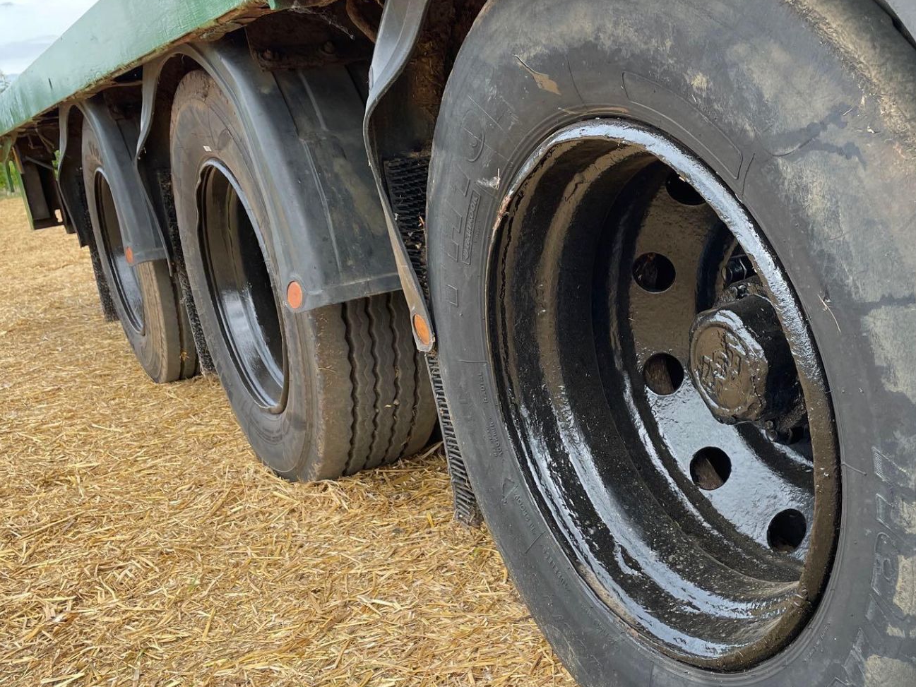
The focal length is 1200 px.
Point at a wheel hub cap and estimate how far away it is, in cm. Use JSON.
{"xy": [740, 360], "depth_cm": 120.7}
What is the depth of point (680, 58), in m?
1.08
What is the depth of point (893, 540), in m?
1.00
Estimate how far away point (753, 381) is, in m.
1.20
